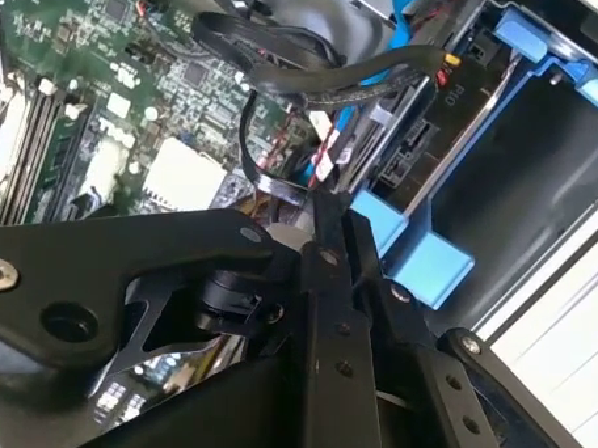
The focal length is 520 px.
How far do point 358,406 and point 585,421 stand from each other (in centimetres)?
39.1

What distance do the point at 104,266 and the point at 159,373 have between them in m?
0.365

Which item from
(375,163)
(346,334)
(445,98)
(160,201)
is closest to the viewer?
(346,334)

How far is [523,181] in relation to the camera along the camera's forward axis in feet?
0.765

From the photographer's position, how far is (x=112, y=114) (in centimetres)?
34.5

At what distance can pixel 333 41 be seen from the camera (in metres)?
0.309

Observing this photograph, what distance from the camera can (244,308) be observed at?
11.0 cm

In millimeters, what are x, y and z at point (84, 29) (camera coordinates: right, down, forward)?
(-132, -120, 327)

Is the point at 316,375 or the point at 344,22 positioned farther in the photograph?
the point at 344,22

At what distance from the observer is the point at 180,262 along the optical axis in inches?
3.72

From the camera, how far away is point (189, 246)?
3.87 inches

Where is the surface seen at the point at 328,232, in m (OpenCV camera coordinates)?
(0.008, 0.002, 0.135)

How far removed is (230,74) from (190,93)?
0.096 feet

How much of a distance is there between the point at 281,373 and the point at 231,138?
0.262 metres

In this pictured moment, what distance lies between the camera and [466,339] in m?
0.115

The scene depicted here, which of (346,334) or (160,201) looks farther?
(160,201)

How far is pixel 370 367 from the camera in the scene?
0.086 meters

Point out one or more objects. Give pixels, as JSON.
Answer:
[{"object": "thin black disk wire", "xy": [245, 140]}]
